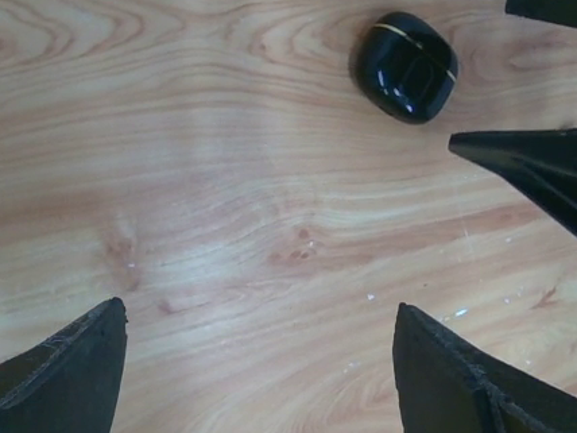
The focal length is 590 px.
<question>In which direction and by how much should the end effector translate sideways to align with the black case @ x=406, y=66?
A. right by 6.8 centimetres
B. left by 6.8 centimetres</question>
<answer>A</answer>
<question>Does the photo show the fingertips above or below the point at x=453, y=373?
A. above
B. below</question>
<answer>A</answer>
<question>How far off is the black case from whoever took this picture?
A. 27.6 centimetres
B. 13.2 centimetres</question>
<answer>A</answer>
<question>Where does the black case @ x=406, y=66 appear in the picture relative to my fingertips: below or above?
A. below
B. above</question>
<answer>B</answer>
